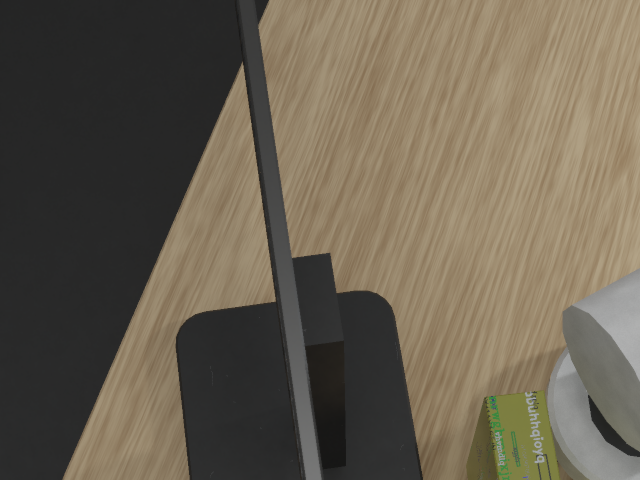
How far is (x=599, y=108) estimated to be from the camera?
1202mm

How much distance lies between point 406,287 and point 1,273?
0.862m

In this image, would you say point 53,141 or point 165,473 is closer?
point 165,473

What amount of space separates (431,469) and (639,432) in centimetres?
20.8

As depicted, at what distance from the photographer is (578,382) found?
42.15 inches

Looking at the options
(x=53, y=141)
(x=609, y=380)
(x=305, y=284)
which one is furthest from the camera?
(x=53, y=141)

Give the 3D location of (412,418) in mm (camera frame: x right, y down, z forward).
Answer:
(69, 133, 1090)

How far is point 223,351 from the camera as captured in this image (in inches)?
43.80

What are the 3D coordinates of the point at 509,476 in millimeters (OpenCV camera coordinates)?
(118, 147, 907)

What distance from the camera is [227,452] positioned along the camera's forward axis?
108.0cm

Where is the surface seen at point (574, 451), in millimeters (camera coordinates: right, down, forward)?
(183, 152, 1050)

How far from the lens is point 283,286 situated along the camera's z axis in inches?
23.87

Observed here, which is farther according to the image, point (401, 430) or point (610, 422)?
point (401, 430)

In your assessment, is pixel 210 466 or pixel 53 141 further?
pixel 53 141

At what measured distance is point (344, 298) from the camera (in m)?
1.128

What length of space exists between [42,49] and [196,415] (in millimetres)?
1025

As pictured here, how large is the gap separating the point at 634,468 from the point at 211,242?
370 mm

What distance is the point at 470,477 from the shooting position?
1.059m

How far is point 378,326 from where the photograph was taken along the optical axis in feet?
3.669

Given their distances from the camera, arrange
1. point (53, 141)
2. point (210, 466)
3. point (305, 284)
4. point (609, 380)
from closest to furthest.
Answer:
point (305, 284) → point (609, 380) → point (210, 466) → point (53, 141)

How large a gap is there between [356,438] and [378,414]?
25 millimetres

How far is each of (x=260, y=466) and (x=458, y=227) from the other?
0.820 ft

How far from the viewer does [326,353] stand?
0.843 meters
